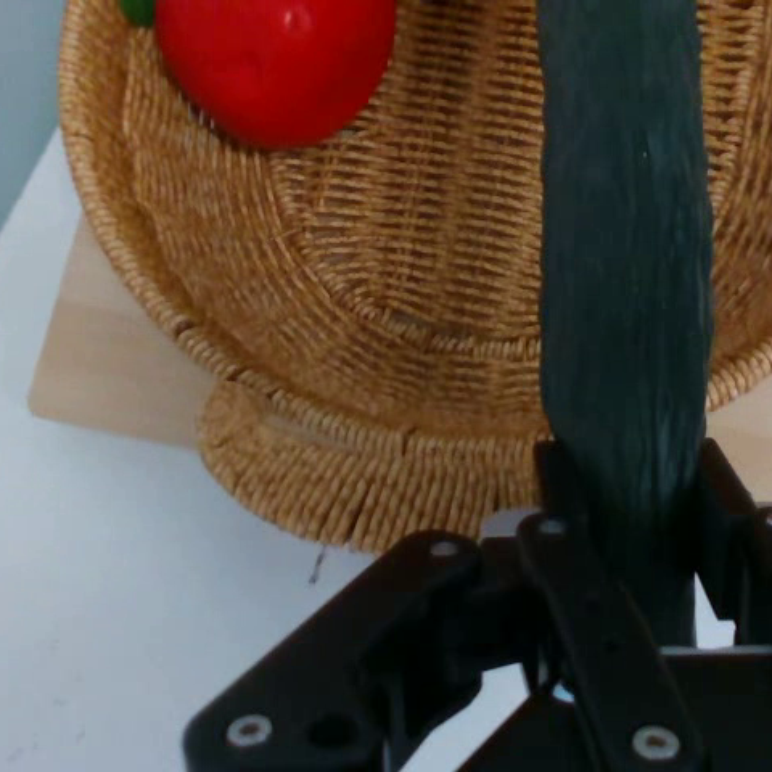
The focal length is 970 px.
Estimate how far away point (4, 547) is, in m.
0.355
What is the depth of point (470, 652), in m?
0.143
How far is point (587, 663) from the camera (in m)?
0.107
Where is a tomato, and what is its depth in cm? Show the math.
Location: (283, 71)
Edge pixels: (171, 74), (381, 74)
Apparent size = 381 − 171 = 210 px
True size ≈ 7.2 cm
Depth = focal length × true size / apparent size = 970 × 7.2 / 210 = 33.3 cm
